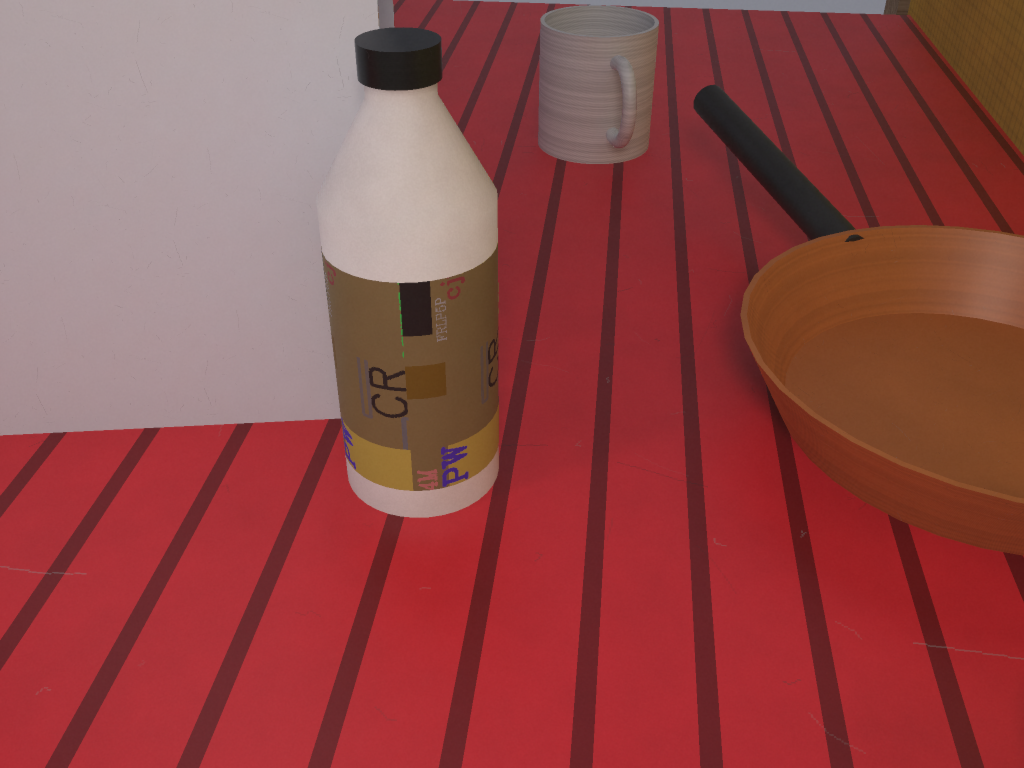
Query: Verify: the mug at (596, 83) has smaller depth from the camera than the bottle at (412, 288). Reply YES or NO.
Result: NO
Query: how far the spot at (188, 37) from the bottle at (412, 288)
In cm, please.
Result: 13.0
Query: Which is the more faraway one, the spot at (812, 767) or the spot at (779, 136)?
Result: spot at (779, 136)
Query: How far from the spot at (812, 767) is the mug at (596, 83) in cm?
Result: 51.3
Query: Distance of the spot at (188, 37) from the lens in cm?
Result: 37.8
